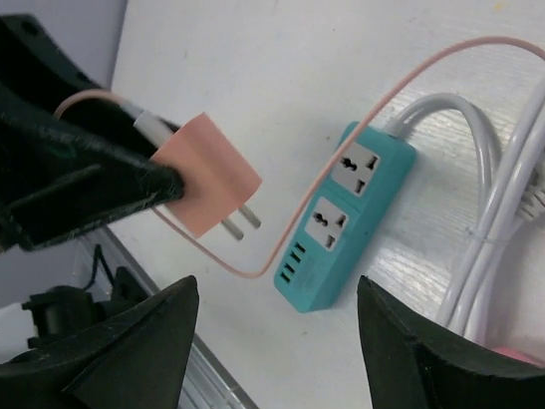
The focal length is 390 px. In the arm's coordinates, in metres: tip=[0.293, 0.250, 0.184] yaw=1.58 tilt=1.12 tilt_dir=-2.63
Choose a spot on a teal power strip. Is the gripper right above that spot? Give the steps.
Teal power strip: at (347, 208)
Going straight down, the gripper lands at: (459, 268)
Gap right in the image ≈ -0.072 m
Gap up in the image ≈ 0.045 m
Image right, in the arm's axes = (cos(yaw), sin(yaw)) = (cos(1.58), sin(1.58)) = (-0.009, 1.000)
Image up, in the arm's axes = (-sin(yaw), cos(yaw)) = (-1.000, -0.009)
Move = gap right × image right + gap up × image up = -0.072 × (-0.009, 1.000) + 0.045 × (-1.000, -0.009) = (-0.044, -0.072) m
Target = tip + move = (0.293, 0.250) + (-0.044, -0.072) = (0.249, 0.178) m
Length of the move = √((-0.044)² + (-0.072)²) = 0.084 m
Lined up (within 0.02 m)? 0.084 ≥ 0.02, so no
